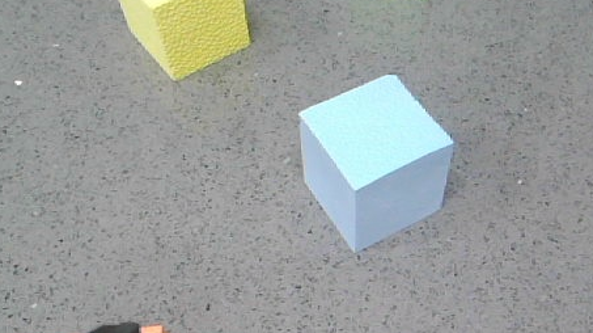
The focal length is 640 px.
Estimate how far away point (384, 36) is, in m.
0.458
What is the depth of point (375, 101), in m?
0.340
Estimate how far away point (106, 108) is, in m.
0.413
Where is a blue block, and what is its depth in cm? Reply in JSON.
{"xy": [376, 154], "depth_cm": 32.0}
